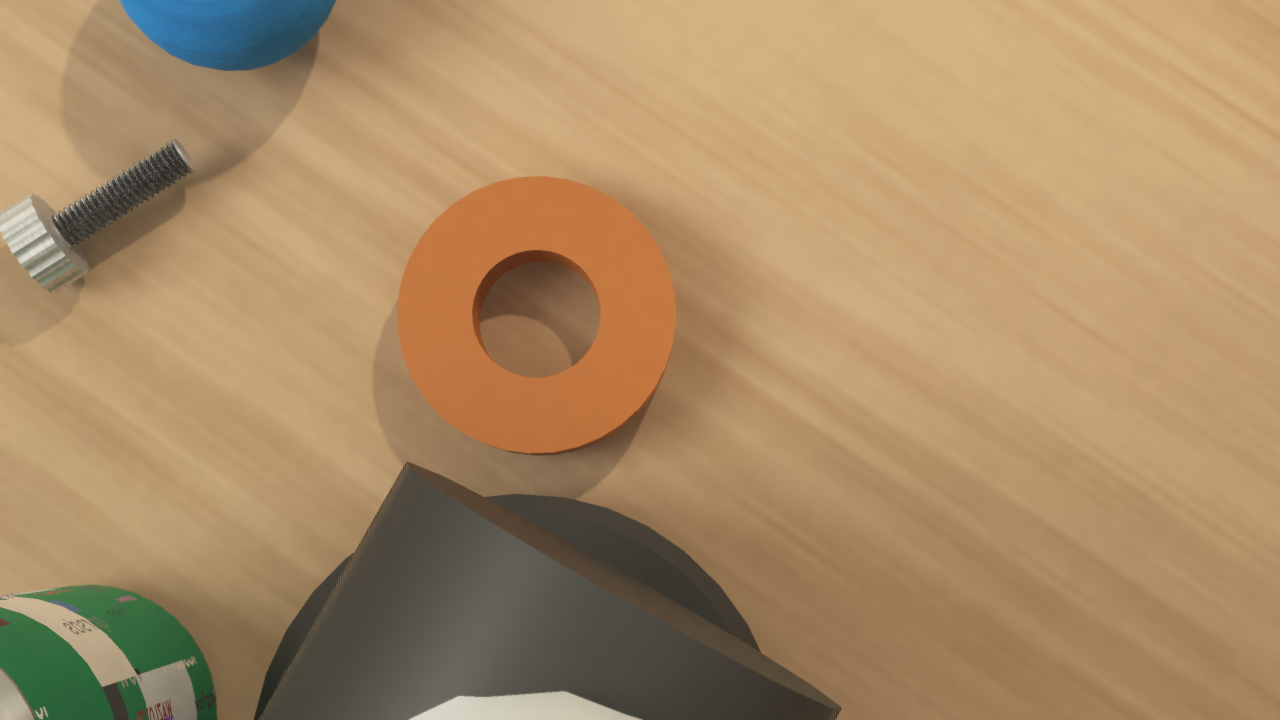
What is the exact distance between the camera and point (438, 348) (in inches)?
15.49

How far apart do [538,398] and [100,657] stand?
0.388 feet

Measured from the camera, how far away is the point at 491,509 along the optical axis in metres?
0.306

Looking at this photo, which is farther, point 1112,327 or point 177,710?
point 1112,327

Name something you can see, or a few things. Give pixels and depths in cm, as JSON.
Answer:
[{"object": "bolt", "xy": [64, 231], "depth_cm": 40.0}]

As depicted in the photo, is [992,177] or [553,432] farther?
[992,177]

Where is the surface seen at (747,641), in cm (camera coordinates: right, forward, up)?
(2.5, 37.3, -6.6)

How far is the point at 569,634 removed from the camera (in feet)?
0.849

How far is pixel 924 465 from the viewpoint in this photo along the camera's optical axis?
41.0 centimetres

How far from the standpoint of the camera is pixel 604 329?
0.394 m

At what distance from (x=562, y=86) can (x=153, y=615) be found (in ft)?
0.557

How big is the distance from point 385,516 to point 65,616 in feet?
0.328

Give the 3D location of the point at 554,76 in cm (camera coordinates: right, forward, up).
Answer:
(-2.3, 41.9, 7.5)

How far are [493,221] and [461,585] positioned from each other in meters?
0.149

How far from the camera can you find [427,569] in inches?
10.61

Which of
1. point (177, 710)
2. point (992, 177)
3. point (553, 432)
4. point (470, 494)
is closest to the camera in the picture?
point (470, 494)

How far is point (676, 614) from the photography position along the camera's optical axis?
11.93 inches

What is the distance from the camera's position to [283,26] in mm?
382
